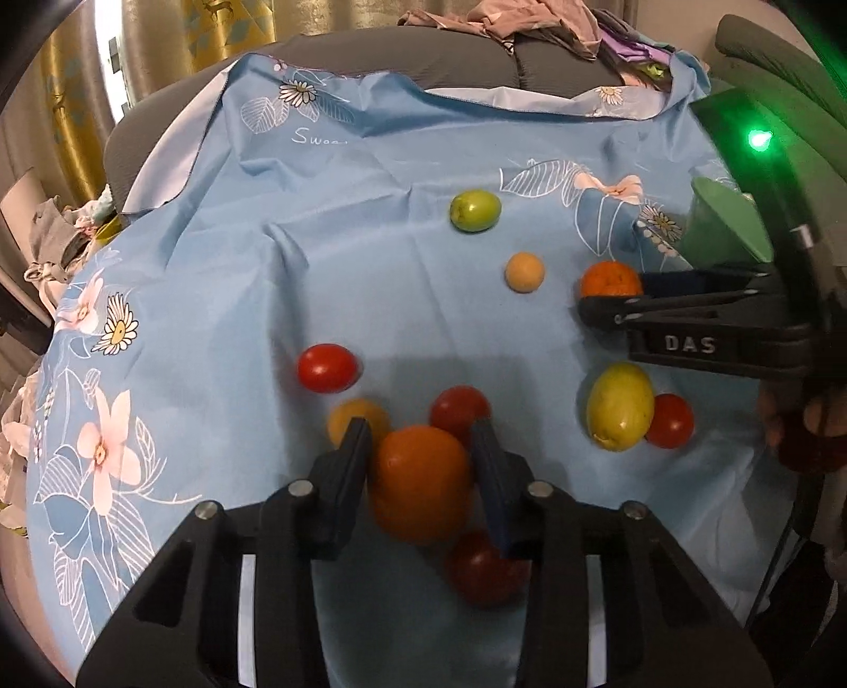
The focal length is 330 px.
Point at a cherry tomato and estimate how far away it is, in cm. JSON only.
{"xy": [327, 369], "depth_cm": 15.1}
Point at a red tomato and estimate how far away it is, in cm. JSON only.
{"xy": [486, 579], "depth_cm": 8.9}
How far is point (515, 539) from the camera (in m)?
0.063
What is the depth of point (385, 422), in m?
0.140
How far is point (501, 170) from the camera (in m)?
0.250
